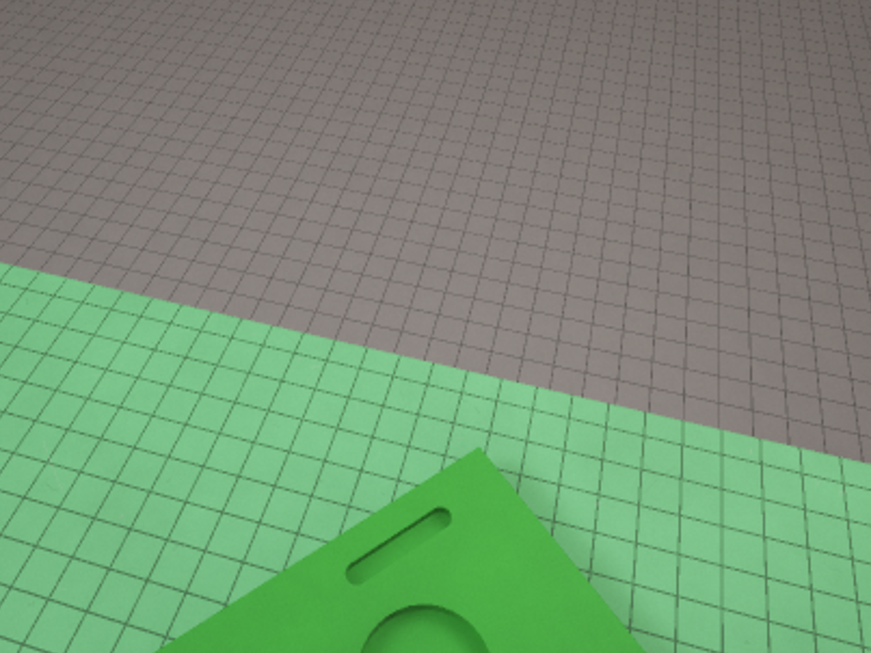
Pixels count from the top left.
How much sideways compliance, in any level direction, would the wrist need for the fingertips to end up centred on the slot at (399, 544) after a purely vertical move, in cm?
6.9
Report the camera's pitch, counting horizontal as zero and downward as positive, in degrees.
53
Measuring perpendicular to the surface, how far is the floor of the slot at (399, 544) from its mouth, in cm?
0.6
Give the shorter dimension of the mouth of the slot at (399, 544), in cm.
0.9
